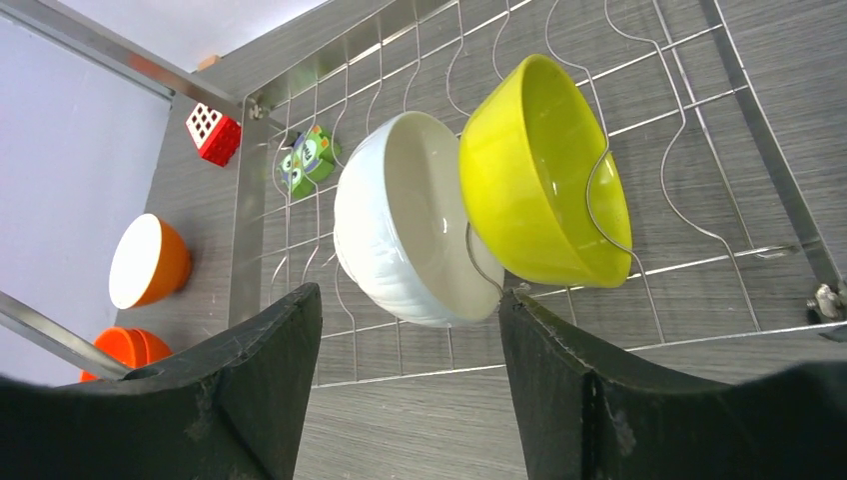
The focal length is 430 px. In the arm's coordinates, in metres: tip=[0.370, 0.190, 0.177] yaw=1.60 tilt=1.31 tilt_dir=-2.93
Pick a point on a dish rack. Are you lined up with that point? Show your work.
Dish rack: at (724, 277)
Where the gripper would land if lowered straight down: (554, 352)
Gap right in the picture ≈ 0.098 m
Gap up in the picture ≈ 0.032 m
Picture right, in the arm's axes = (cos(yaw), sin(yaw)) = (cos(1.60), sin(1.60)) = (-0.029, 1.000)
Picture up, in the arm's axes = (-sin(yaw), cos(yaw)) = (-1.000, -0.029)
Move = gap right × picture right + gap up × picture up = 0.098 × (-0.029, 1.000) + 0.032 × (-1.000, -0.029) = (-0.035, 0.097) m
Target = tip + move = (0.370, 0.190) + (-0.035, 0.097) = (0.335, 0.287) m
Distance to move = √((-0.035)² + 0.097²) = 0.103 m
Lined up (within 0.02 m)? 0.103 ≥ 0.02, so no
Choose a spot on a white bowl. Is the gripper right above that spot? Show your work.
White bowl: at (401, 217)
Where the gripper would land if lowered straight down: (554, 352)
Gap right in the picture ≈ -0.023 m
Gap up in the picture ≈ 0.047 m
Picture right, in the arm's axes = (cos(yaw), sin(yaw)) = (cos(1.60), sin(1.60)) = (-0.029, 1.000)
Picture up, in the arm's axes = (-sin(yaw), cos(yaw)) = (-1.000, -0.029)
Move = gap right × picture right + gap up × picture up = -0.023 × (-0.029, 1.000) + 0.047 × (-1.000, -0.029) = (-0.046, -0.024) m
Target = tip + move = (0.370, 0.190) + (-0.046, -0.024) = (0.324, 0.166) m
Distance to move = √((-0.046)² + (-0.024)²) = 0.052 m
Lined up (within 0.02 m)? 0.052 ≥ 0.02, so no
